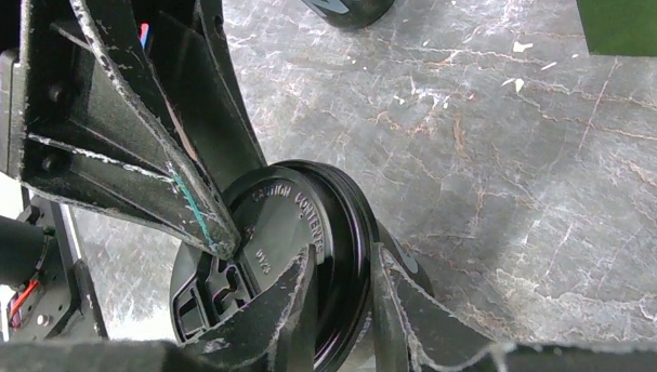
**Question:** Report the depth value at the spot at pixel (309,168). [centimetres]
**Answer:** 17.5

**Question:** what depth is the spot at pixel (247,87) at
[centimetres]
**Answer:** 40.1

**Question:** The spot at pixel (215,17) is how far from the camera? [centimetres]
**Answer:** 19.4

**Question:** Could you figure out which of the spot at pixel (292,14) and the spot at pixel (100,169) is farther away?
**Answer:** spot at pixel (292,14)

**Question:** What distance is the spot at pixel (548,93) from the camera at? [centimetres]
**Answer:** 24.0

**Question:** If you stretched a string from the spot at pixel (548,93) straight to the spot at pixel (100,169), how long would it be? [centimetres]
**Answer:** 21.3

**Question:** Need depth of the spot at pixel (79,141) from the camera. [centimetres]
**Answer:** 16.7

